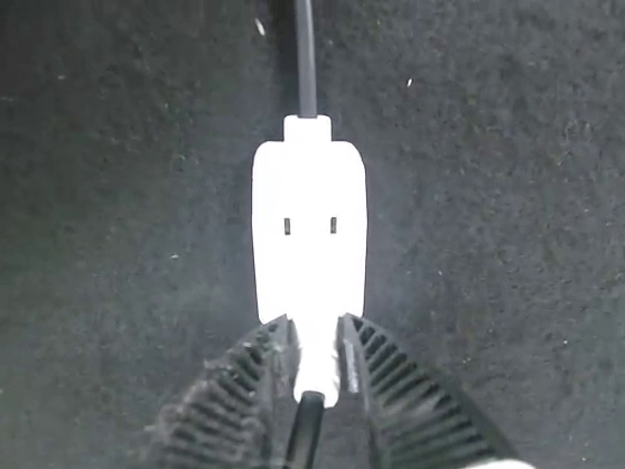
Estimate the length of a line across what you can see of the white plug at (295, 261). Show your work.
True size ~ 3.2 cm
Opposite edges: (254, 261), (364, 261)
Apparent size = 364 - 254 = 110 px
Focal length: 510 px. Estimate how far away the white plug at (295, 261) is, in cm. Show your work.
Distance = focal length * true size / apparent size = 510 * 3.2 / 110 = 14.8 cm
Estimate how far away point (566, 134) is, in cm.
14.4
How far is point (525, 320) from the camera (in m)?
0.168
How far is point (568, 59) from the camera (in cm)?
13.5
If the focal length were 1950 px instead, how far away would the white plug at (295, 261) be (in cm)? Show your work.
Distance = focal length * true size / apparent size = 1950 * 3.2 / 110 = 56.7 cm
